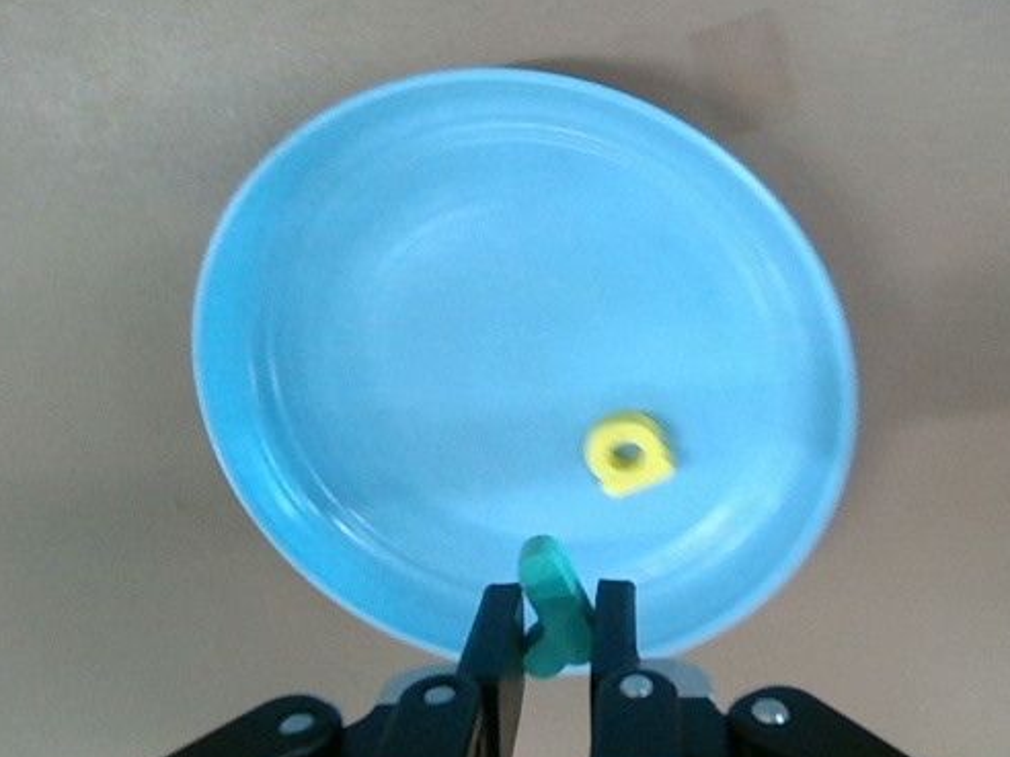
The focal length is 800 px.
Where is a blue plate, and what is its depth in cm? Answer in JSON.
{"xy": [477, 263], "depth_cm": 24.0}
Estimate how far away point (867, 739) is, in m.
0.103
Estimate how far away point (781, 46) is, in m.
0.213
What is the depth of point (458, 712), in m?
0.113
